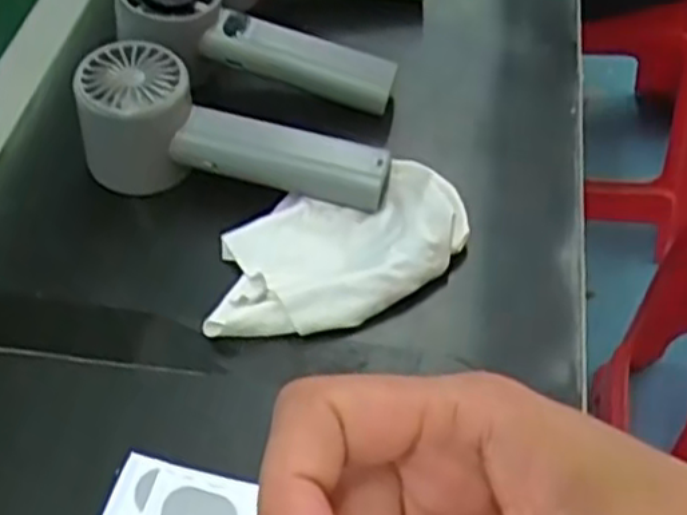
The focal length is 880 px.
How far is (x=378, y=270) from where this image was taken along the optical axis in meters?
0.400

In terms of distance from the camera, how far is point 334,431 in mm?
178

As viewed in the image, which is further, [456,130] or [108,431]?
[456,130]

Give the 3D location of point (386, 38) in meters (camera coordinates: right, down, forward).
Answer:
(0.028, -0.141, 0.564)

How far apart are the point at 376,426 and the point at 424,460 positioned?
13 mm

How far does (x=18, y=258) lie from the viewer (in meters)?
0.422

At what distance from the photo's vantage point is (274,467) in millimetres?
174

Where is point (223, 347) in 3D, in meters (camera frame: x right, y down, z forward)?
(-0.054, 0.040, 0.394)

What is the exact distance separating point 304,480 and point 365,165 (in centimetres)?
27.6

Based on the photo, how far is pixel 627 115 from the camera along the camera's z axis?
183.7cm

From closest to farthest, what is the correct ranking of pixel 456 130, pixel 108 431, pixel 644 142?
pixel 108 431 < pixel 456 130 < pixel 644 142

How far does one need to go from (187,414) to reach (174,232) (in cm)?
10.8

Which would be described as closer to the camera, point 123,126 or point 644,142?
point 123,126

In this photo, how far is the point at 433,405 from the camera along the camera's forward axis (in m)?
0.182

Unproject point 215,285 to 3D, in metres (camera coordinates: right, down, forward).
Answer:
(-0.062, 0.014, 0.425)

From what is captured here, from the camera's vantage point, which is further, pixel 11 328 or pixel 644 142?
pixel 644 142

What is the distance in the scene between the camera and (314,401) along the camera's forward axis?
180 mm

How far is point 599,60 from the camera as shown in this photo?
1.702m

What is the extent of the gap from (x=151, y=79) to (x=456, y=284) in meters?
0.183

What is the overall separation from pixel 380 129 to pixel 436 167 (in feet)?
0.196

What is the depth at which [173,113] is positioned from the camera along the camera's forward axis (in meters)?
0.437

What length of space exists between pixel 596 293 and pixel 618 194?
16.4 cm

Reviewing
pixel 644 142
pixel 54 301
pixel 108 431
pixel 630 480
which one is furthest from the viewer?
pixel 644 142
